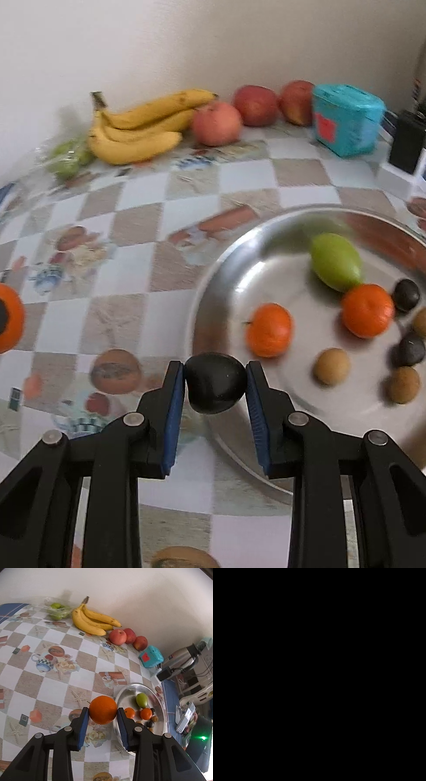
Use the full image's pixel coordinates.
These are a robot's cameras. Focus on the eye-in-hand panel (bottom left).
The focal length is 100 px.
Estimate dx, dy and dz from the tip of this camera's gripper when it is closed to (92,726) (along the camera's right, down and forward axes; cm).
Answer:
(-2.7, 7.9, 9.1)

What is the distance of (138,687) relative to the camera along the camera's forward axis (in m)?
0.33

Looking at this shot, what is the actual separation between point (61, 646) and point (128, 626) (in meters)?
0.37

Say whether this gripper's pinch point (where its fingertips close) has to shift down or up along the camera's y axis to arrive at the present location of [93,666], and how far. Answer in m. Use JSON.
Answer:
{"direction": "up", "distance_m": 0.071}

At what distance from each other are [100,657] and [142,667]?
21.8cm

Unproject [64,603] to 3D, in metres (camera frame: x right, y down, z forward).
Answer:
(-0.194, -0.348, 0.368)

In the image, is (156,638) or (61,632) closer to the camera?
(61,632)

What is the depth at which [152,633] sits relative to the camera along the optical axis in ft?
1.67

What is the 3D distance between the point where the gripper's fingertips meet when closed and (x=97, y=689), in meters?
0.15

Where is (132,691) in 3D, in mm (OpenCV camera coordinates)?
(86, 57, 321)

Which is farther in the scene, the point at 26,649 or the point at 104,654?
the point at 104,654

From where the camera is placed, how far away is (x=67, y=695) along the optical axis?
229 mm

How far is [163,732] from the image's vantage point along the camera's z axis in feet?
0.90

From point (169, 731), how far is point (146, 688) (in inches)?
9.99

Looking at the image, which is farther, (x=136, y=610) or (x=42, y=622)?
(x=136, y=610)

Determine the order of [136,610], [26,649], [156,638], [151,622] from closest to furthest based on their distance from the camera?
[26,649], [136,610], [151,622], [156,638]

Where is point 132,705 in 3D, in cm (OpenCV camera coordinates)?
(8.6, 10.0, 30.7)

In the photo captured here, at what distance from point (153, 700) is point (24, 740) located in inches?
16.56

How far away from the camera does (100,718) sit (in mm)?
103

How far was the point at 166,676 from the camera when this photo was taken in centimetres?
38.3

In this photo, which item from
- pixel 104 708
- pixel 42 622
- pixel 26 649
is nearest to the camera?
pixel 104 708

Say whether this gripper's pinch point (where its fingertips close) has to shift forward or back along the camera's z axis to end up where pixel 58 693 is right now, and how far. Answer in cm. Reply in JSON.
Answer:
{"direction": "forward", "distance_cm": 9.2}

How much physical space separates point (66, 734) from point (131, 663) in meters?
0.39

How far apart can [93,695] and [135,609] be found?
45.0 cm

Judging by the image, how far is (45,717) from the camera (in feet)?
0.58

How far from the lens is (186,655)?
42.3 centimetres

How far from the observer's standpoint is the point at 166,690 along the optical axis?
470 mm
